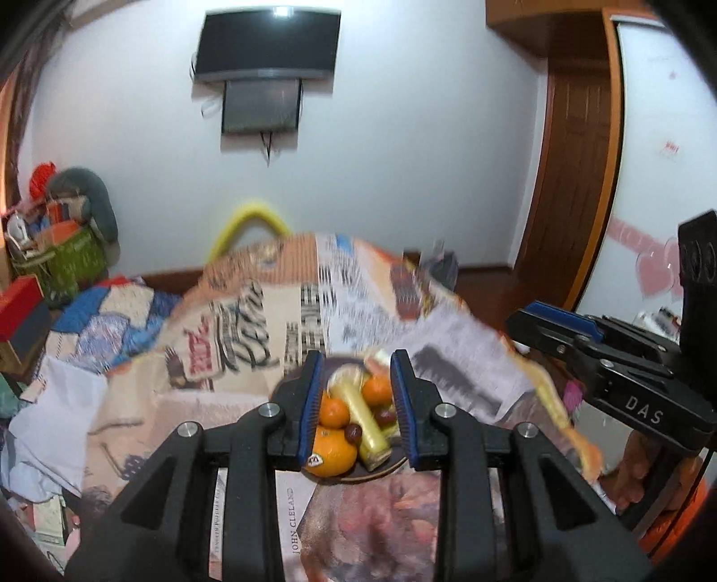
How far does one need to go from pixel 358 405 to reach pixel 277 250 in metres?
0.514

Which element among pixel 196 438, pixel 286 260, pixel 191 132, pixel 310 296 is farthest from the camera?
pixel 191 132

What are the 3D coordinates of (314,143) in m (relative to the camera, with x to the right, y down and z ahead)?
(-0.242, -0.779, 1.316)

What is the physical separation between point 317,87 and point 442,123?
81.1cm

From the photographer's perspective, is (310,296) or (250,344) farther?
(310,296)

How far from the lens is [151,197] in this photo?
112.2 cm

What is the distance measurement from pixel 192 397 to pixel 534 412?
511 mm

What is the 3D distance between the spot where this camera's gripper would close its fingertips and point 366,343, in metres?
0.350

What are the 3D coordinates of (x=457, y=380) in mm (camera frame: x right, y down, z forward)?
(153, 143, 396)

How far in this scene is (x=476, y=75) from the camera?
132.4 cm

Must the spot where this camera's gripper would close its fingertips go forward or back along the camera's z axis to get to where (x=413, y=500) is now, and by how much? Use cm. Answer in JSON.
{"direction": "forward", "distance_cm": 9.5}

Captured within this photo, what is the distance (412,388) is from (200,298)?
26.25 inches

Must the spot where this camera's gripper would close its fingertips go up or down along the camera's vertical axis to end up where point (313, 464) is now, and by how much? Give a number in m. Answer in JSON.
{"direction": "down", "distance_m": 0.133}

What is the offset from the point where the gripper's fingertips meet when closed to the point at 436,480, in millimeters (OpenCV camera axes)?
(86, 180, 115)

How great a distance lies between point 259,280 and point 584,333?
0.613 m

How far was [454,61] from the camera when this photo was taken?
1240mm

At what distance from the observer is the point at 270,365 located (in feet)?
1.296

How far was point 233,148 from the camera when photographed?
46.73 inches

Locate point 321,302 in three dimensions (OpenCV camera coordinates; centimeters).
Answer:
(-8.3, 3.0, 59.5)

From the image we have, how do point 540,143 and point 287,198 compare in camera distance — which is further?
point 540,143

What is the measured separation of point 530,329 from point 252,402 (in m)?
0.322

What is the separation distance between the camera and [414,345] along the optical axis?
18.25 inches

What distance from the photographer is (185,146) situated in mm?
1075

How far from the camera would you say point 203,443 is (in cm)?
6.4

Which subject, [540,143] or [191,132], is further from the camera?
[540,143]

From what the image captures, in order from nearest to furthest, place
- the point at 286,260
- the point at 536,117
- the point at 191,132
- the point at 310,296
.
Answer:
the point at 310,296 → the point at 286,260 → the point at 191,132 → the point at 536,117

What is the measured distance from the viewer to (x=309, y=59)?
3.290ft
